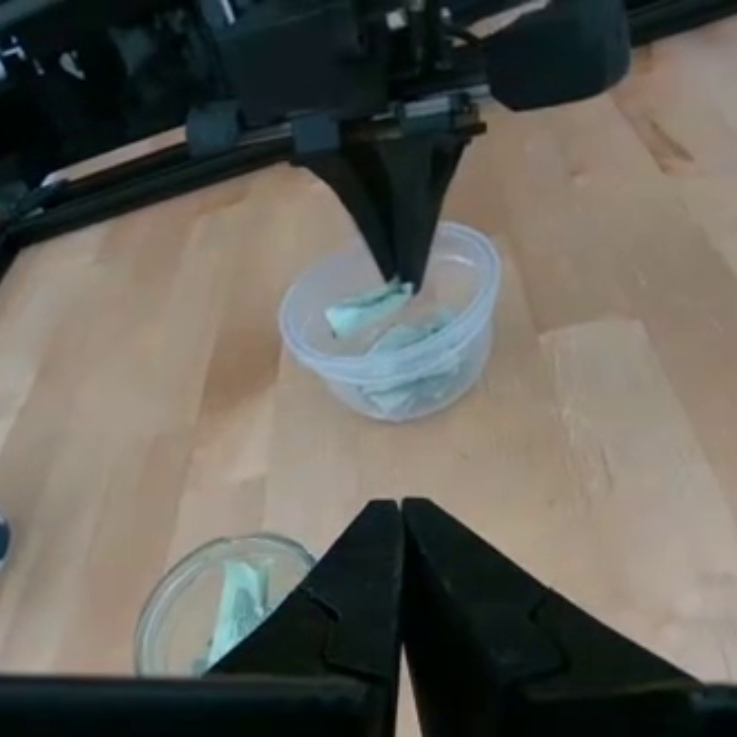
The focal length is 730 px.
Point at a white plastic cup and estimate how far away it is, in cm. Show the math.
Pixel: (400, 383)
Opposite edges: (291, 351), (494, 307)
Size in the image = √((494 - 291)² + (351 - 307)²) = 208 px
Physical size ≈ 9.1 cm
Depth = focal length × physical size / size in the image = 730 × 9.1 / 208 = 31.9 cm
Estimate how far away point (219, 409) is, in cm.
39.9
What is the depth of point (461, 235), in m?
0.34
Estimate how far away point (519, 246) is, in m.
0.41
